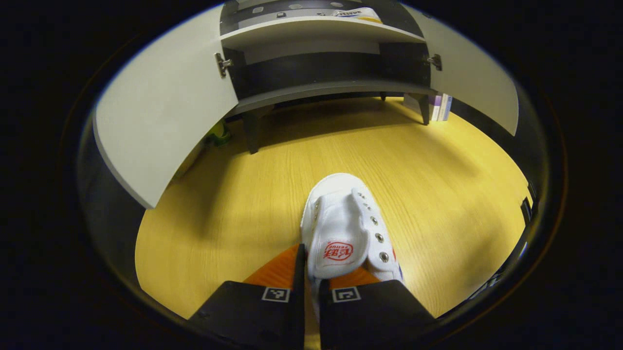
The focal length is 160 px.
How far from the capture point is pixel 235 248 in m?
0.167

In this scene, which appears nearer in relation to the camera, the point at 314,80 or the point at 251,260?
the point at 251,260

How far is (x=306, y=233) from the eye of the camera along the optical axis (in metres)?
0.148

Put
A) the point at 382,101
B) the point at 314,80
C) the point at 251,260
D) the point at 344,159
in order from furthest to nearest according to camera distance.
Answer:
1. the point at 382,101
2. the point at 314,80
3. the point at 344,159
4. the point at 251,260

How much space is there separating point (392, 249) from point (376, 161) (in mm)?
182

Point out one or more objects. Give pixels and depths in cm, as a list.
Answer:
- yellow-green plush (219, 136): 35.4 cm
- shoe cabinet (316, 90): 22.3 cm
- white canvas shoe (345, 223): 13.0 cm

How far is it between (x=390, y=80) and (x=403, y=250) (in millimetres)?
405

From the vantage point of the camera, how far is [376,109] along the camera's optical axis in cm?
41.1

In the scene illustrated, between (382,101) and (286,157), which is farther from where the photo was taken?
(382,101)

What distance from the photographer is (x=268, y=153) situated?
1.015 ft

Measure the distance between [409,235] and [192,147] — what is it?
0.853 feet

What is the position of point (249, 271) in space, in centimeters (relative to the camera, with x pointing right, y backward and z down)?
(-7.3, -14.1, 13.0)

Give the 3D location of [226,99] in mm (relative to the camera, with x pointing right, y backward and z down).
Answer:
(-132, -189, -135)

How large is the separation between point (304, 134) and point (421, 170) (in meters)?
0.258

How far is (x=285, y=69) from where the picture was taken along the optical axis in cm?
37.8

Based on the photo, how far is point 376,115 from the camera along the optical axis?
14.99 inches

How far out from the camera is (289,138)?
0.340 m

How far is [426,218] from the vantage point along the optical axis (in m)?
0.155
